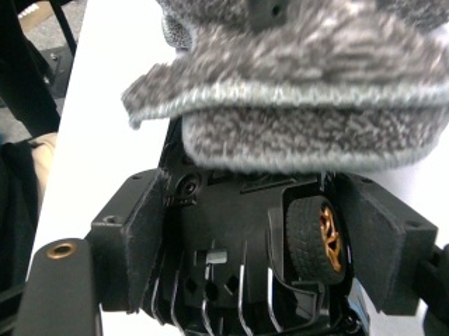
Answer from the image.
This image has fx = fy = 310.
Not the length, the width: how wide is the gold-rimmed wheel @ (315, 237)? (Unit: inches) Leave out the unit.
0.5
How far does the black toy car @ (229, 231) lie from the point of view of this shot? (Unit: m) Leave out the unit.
0.080
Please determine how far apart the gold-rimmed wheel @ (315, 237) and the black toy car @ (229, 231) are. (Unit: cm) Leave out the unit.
2.2
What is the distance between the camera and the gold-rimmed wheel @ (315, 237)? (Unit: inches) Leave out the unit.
2.7
